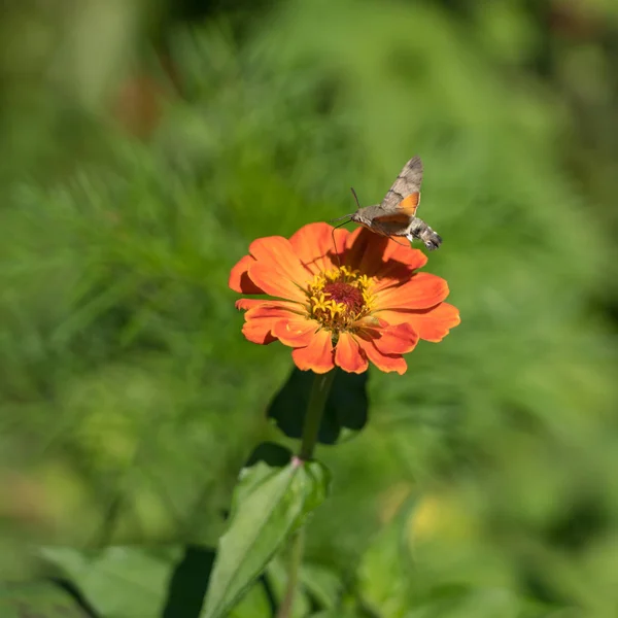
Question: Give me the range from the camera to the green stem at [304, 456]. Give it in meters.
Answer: 0.312 m or so.

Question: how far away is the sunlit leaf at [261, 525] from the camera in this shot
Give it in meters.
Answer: Maybe 0.296 m.

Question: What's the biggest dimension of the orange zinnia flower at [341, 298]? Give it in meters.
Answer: 0.065 m or so.

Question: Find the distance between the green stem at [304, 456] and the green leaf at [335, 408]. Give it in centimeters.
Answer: Best guess: 1.9 cm.

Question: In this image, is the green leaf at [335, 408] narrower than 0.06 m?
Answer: yes

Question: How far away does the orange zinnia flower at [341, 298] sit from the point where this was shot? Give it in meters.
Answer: 0.328 m, roughly.

